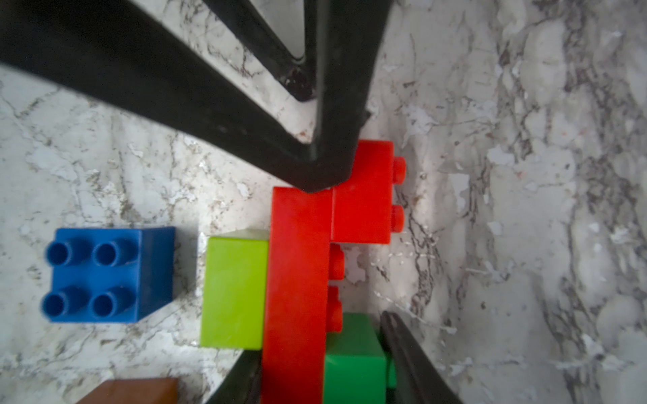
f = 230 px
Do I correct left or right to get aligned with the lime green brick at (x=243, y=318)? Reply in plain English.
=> I'm going with left.
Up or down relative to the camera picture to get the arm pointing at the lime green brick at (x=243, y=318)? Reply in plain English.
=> Move up in the image.
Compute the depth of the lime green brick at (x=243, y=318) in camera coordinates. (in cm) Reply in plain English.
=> The lime green brick at (x=243, y=318) sits about 7.0 cm away.
